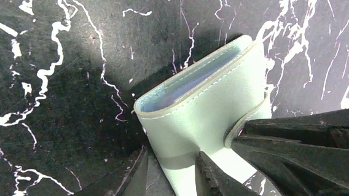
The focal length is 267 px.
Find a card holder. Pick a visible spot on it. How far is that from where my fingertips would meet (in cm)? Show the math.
Where the fingertips would meet: at (168, 153), depth: about 14.9 cm
Card holder: at (207, 104), depth: about 13.1 cm
Ahead = object depth - fingertip depth = 13.1 - 14.9 = -1.8 cm
Right of the fingertips: about 1.9 cm
Down from the fingertips: about -2.6 cm
Total distance = sqrt(ahead^2 + right^2 + down^2) = sqrt((-1.8)^2 + 1.9^2 + (-2.6)^2) = 3.7 cm
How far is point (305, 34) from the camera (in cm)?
18.2
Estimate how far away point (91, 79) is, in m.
0.112
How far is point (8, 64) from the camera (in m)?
0.092
